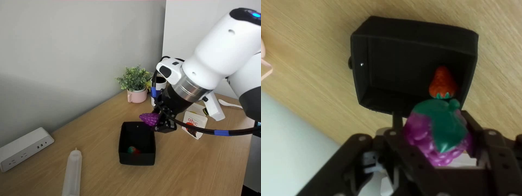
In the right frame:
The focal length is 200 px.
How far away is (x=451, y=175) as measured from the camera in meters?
0.090

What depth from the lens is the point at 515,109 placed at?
0.342m

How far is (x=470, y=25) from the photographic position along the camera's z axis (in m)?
0.278

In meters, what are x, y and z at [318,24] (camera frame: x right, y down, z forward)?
(-0.129, -0.130, 0.356)

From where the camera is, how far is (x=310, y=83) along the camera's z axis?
46.6 centimetres

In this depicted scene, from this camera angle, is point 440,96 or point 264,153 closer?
point 440,96

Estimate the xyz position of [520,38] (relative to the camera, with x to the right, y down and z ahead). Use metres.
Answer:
(0.175, -0.080, 0.269)

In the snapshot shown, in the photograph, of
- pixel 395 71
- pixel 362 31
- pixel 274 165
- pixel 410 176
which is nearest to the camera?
pixel 410 176

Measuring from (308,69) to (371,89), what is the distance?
0.518 feet

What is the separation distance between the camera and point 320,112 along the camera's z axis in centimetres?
53.2

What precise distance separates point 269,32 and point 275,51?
1.73 inches

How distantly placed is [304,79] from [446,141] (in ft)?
1.367

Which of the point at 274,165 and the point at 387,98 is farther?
the point at 274,165

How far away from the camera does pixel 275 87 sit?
0.522 metres

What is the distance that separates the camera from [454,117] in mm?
140

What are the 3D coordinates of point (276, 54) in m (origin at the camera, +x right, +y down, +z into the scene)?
(-0.250, -0.095, 0.440)

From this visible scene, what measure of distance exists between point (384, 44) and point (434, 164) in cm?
24.2

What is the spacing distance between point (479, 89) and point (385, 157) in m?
0.273

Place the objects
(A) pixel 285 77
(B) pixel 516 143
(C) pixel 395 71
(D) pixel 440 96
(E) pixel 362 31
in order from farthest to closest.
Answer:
(A) pixel 285 77 → (C) pixel 395 71 → (D) pixel 440 96 → (E) pixel 362 31 → (B) pixel 516 143

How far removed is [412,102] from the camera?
0.358 m

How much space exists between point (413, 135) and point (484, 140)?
45mm

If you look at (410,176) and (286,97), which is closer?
(410,176)

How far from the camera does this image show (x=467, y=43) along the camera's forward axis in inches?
9.89
